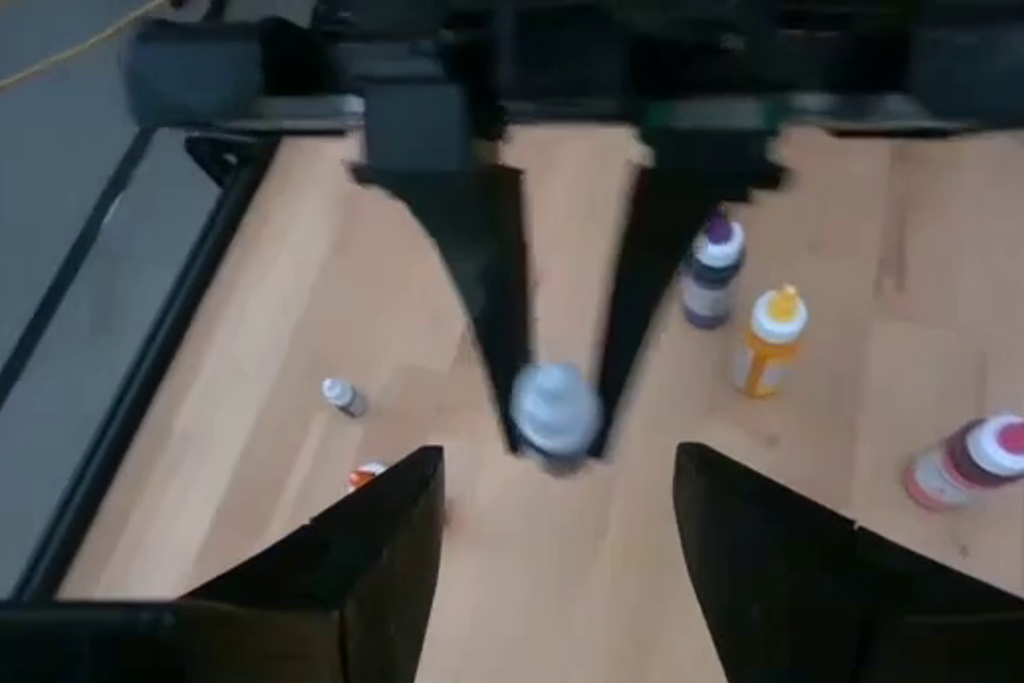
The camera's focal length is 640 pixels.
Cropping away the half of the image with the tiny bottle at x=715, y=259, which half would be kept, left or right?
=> left
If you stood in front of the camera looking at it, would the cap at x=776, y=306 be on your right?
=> no
